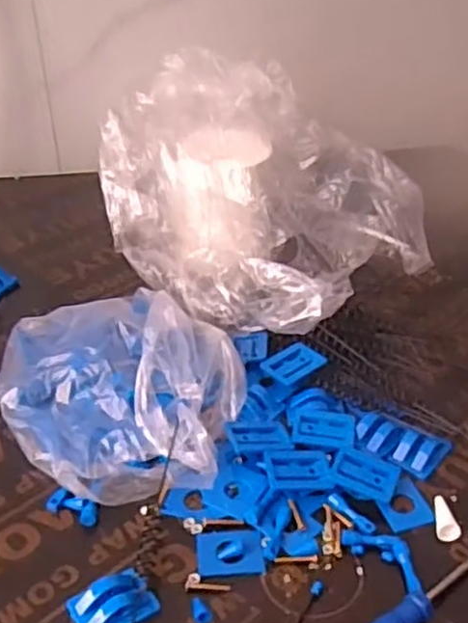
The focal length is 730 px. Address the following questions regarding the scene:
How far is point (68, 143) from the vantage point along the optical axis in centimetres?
93.6

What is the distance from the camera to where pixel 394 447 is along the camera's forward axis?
20.19 inches

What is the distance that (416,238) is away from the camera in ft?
2.195

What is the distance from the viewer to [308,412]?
54.2cm

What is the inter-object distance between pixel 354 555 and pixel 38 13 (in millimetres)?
687

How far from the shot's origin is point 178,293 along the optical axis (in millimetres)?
626

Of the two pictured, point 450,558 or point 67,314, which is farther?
point 67,314

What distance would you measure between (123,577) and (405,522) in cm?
18.4

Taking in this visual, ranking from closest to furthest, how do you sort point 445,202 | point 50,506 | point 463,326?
point 50,506, point 463,326, point 445,202

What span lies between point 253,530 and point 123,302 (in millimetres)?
256

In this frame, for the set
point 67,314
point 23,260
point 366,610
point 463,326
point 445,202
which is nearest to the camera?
point 366,610

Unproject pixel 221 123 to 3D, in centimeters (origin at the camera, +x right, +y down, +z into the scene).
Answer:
(-1.0, -16.8, 67.9)

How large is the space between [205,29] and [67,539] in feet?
2.214

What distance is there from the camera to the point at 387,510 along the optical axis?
0.477 meters

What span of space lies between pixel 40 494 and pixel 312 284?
9.58 inches

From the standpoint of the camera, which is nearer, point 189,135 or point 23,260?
point 189,135

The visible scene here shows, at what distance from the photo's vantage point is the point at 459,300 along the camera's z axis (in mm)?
683

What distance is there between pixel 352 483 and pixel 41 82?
2.055 feet

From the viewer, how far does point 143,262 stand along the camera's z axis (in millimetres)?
641

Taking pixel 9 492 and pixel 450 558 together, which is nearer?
pixel 450 558

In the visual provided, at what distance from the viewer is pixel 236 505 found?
47.5 cm

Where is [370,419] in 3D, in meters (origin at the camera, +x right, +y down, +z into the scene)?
(0.101, 0.080, 0.534)

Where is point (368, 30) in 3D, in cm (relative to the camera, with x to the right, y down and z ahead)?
(21.3, -44.1, 117.8)
